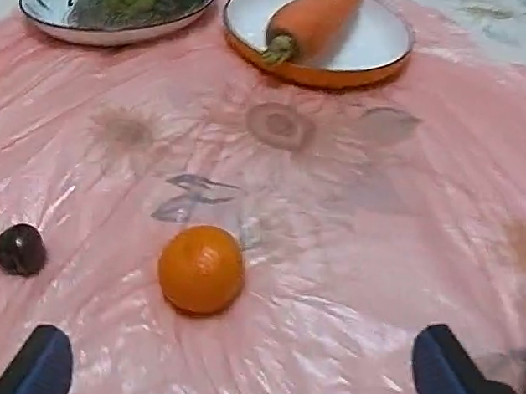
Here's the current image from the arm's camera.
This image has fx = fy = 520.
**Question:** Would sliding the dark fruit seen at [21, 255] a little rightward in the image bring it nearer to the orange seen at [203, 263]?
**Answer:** yes

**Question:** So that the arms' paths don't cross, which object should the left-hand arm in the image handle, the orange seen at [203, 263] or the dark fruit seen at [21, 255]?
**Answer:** the dark fruit

